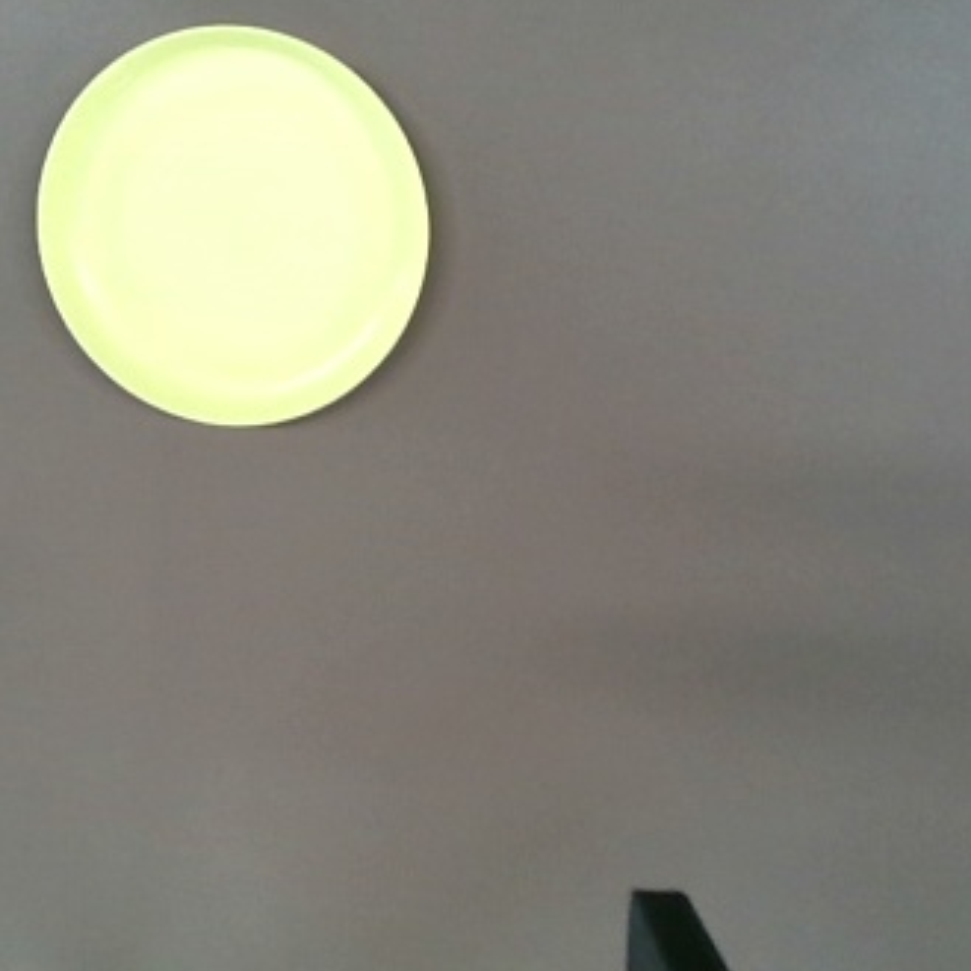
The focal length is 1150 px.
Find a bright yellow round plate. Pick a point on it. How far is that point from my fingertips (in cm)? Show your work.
Where the fingertips would meet: at (304, 919), depth ≈ 16.4 cm
Bright yellow round plate: at (231, 190), depth ≈ 54.7 cm
Forward = object depth − fingertip depth = 54.7 − 16.4 = 38.3 cm
Right of the fingertips ≈ -6.0 cm
Down from the fingertips ≈ -21.0 cm
Straight-line distance = √(forward² + right² + down²) = √(38.3² + (-6.0)² + (-21.0)²) = 44.1 cm
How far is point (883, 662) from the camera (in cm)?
61.1
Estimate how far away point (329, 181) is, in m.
0.545
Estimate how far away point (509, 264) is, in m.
0.556
